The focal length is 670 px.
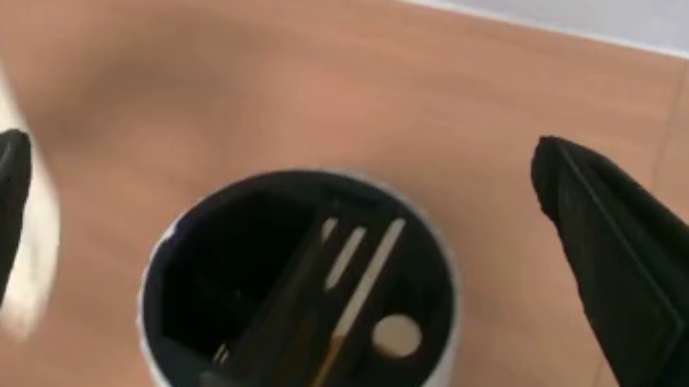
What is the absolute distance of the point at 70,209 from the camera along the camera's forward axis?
23.91 inches

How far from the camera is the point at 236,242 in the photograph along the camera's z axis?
1.109 feet

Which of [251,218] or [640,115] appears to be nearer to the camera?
[251,218]

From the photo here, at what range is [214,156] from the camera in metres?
0.65

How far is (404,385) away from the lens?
28.9 cm

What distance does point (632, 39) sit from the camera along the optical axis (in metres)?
0.71

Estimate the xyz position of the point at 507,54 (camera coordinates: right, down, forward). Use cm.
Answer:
(16.5, -14.6, 72.8)

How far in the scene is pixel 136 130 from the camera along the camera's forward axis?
2.224ft

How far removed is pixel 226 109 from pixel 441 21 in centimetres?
26.5

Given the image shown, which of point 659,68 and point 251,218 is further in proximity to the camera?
point 659,68

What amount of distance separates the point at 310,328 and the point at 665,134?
0.46 metres

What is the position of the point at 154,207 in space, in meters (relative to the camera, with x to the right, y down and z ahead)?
(-0.177, 0.013, 0.609)

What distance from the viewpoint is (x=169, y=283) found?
1.043 ft

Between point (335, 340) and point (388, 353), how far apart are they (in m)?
0.02

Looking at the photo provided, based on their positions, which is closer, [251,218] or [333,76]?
[251,218]

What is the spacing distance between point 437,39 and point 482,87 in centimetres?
8.7

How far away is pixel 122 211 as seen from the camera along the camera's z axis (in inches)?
23.86

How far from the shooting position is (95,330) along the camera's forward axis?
20.74 inches

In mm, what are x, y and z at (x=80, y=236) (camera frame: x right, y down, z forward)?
(-242, 40, 589)

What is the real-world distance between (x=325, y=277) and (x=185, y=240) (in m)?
0.07

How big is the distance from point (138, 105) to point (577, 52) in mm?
458
